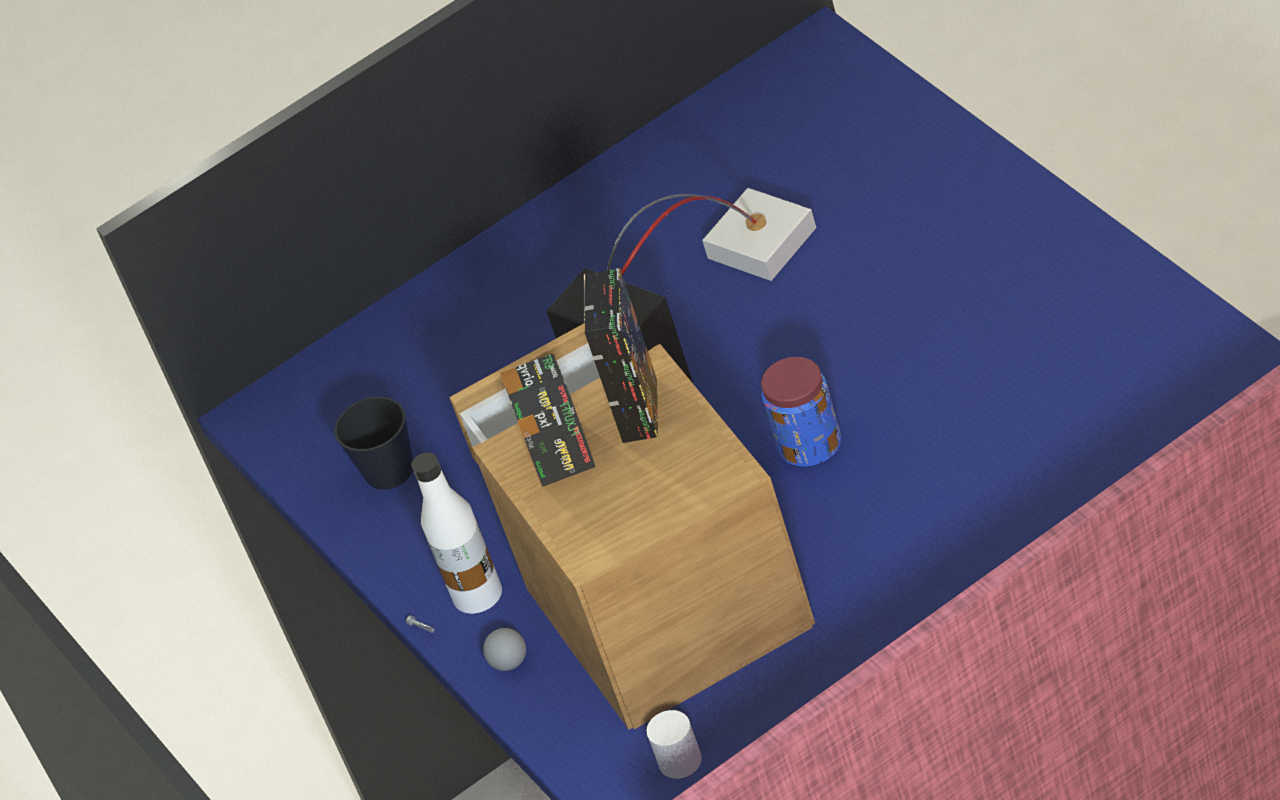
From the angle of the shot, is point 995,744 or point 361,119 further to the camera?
point 361,119

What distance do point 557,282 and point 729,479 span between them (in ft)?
2.331

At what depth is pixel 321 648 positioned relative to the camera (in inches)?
202.56

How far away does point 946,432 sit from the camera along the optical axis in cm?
449.7

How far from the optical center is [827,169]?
15.912 feet

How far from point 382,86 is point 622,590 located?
0.849 meters

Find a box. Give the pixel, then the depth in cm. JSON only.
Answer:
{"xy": [548, 419], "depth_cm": 417.3}

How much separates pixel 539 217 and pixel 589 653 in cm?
81.8

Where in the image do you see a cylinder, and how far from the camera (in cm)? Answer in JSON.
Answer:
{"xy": [674, 744], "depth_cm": 419.6}

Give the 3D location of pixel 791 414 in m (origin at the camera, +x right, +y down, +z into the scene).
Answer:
(0.174, 0.017, 4.440)

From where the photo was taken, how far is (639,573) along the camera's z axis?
163.60 inches

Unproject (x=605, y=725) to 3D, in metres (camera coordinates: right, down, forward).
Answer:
(-0.039, 0.364, 4.314)

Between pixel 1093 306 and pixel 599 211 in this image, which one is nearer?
pixel 1093 306

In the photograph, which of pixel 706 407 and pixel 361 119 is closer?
pixel 706 407

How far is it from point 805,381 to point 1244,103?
183.3 cm

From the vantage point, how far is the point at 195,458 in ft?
19.847

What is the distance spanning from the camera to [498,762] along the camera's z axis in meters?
5.474

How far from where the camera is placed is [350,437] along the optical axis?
15.227 feet

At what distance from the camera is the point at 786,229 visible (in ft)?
15.550
